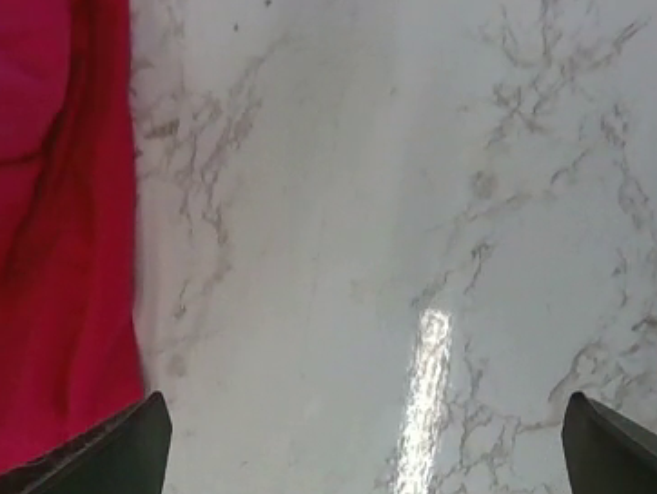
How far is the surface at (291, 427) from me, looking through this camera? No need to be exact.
The estimated depth of the surface at (291, 427) from the camera is 36 cm.

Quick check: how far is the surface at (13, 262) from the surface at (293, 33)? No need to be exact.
The surface at (13, 262) and the surface at (293, 33) are 21 cm apart.

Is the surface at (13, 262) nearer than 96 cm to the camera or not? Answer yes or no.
yes

